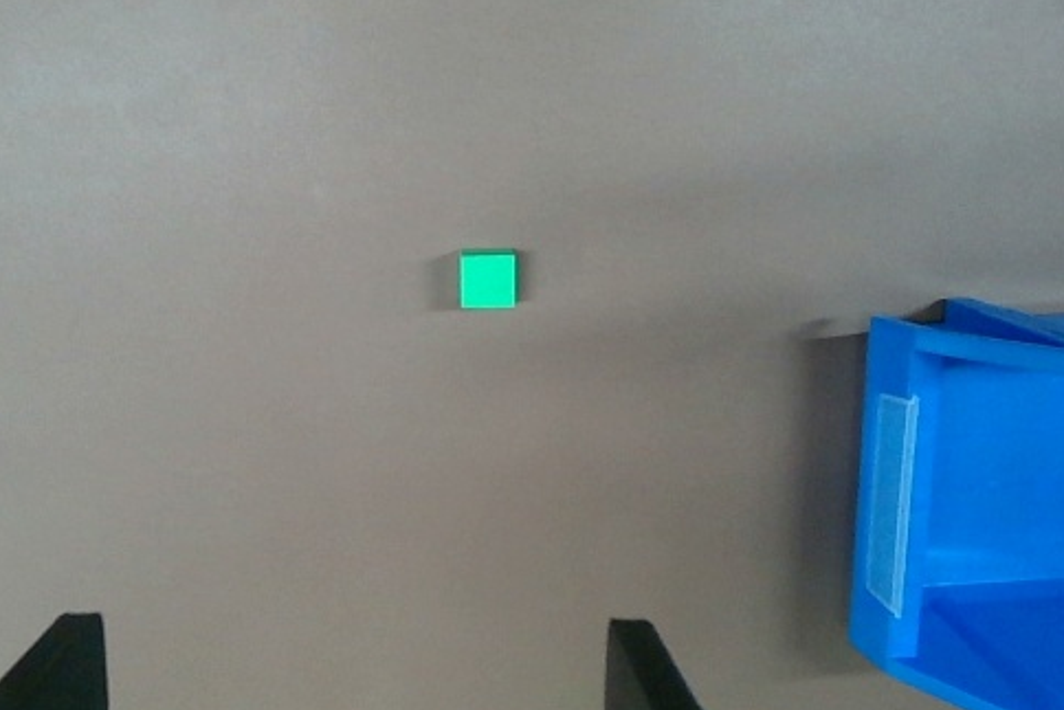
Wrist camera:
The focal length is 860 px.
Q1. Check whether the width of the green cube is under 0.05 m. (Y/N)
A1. Y

